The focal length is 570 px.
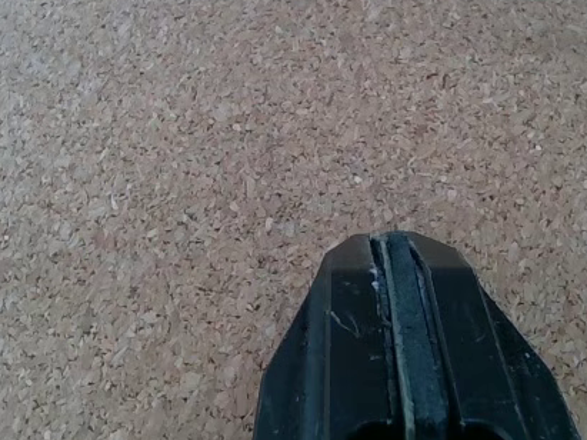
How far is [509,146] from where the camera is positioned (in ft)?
0.379

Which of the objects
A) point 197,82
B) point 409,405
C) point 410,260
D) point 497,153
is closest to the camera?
point 409,405

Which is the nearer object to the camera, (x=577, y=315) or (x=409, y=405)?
(x=409, y=405)

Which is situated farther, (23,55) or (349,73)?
(23,55)

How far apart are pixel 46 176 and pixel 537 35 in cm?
11.8

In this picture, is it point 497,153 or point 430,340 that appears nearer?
point 430,340

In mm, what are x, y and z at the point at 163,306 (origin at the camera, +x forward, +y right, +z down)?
(111, -25, 17)

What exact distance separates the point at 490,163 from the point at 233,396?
0.224ft

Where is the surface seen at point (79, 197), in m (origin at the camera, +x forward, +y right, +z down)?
(0.128, -0.047, -0.005)

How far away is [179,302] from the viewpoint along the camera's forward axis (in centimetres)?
11.1

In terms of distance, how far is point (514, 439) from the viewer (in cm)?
5.6

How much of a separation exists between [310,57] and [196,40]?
0.031 meters

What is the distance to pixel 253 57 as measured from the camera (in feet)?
0.452

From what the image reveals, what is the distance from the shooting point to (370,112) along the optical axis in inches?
4.91

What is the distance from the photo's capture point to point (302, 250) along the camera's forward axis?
0.111m

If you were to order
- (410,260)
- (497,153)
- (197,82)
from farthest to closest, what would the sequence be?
1. (197,82)
2. (497,153)
3. (410,260)

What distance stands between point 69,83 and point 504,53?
10.7 centimetres

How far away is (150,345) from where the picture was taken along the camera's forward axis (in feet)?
0.355

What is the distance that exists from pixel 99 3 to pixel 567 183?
12.9 cm

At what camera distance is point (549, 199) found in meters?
0.109

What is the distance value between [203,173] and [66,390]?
5.0cm

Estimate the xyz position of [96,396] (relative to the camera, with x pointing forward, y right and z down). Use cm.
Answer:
(10.6, -3.6, 3.2)

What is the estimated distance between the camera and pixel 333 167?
120mm
